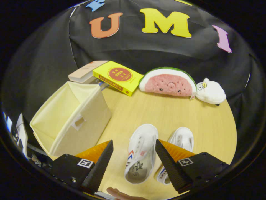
**Question:** Say whether the storage box at (72, 120) is located less than 0.4 meters from the camera that shot this. (yes/no)
**Answer:** Yes.

**Question:** What is the distance between the camera and the spot at (147, 113), in m? Leave out the unit.
**Answer:** 0.364

**Question:** Which object lies further away from the lens, the spot at (67, 99) or the spot at (174, 50)?
**Answer:** spot at (174, 50)

**Question:** How far does the storage box at (72, 120) sit from the spot at (110, 143), in m? Leave out the unit.
**Answer:** 0.116

**Question:** Which lies at a shorter distance from the camera: the spot at (114, 129) or the spot at (77, 74)?
**Answer:** spot at (114, 129)

**Question:** Let me know the depth of the spot at (86, 85). Report lengths in m. Leave out the unit.
**Answer:** 0.250

**Question:** Give me the range from the camera to the spot at (110, 143). Report lengths in m. Leave out the unit.
**Answer:** 0.124

**Question:** What is the true 3D distance from the spot at (86, 85) to the spot at (147, 113), in m? Leave out the unit.
**Answer:** 0.262

